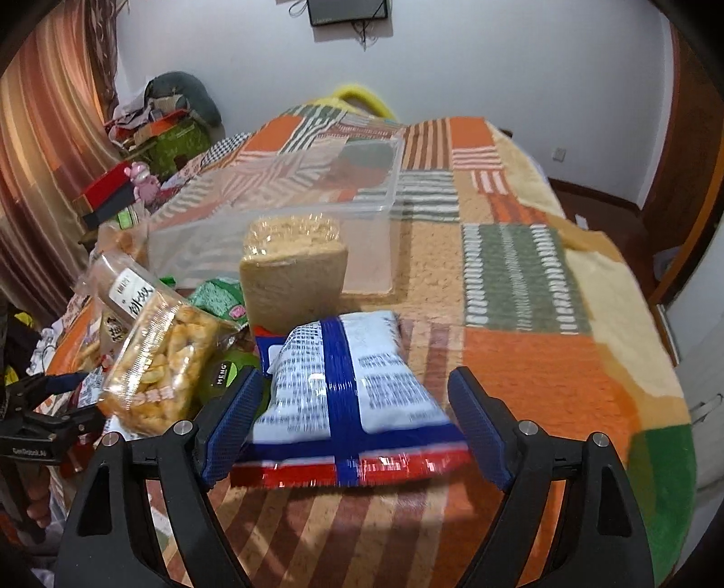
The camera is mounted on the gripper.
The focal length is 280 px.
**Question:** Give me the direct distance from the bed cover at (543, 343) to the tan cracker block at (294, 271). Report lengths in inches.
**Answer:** About 6.2 in

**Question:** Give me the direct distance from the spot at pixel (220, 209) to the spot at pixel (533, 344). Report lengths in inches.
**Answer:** About 15.7 in

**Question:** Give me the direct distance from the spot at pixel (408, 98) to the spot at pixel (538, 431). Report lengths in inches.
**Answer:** About 64.2 in

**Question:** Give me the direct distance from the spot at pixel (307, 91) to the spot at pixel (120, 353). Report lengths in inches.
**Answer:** About 65.8 in

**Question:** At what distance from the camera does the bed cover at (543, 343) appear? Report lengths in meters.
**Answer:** About 0.149 m

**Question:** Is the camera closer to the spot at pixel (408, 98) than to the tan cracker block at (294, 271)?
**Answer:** No

